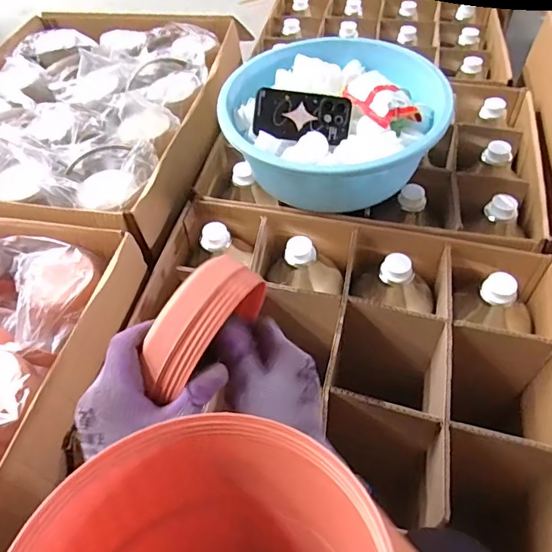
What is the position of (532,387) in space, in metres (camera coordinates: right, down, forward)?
(0.368, 0.160, 0.682)

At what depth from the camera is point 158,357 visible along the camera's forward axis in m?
0.350

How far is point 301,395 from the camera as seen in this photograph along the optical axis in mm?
374

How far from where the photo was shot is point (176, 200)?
81.3 centimetres

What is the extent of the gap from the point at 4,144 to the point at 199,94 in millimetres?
350

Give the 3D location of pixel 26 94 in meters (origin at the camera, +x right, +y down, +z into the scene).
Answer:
(-0.501, -0.363, 0.954)

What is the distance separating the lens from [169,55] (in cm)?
101.3

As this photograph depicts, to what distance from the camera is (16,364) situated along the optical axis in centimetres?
58.4

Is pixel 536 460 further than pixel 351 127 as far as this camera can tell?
No

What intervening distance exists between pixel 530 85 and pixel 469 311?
588 mm

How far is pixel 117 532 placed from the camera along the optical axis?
0.857 ft

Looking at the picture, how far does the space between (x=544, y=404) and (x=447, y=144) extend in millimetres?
501

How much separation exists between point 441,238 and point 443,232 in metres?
0.016

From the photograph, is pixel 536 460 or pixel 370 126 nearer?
pixel 536 460

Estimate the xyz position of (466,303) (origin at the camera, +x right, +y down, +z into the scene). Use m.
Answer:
(0.287, 0.042, 0.718)

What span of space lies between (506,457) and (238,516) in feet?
1.407

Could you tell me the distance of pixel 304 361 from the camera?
1.306 feet

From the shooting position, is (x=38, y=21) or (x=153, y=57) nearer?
(x=153, y=57)

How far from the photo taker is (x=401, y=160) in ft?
2.224

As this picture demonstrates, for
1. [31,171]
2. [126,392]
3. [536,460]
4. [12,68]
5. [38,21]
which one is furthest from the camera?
[38,21]

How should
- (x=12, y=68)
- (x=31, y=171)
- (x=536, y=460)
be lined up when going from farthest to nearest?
(x=12, y=68) → (x=31, y=171) → (x=536, y=460)

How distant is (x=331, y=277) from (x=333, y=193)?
0.455 feet

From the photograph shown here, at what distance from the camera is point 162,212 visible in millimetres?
784
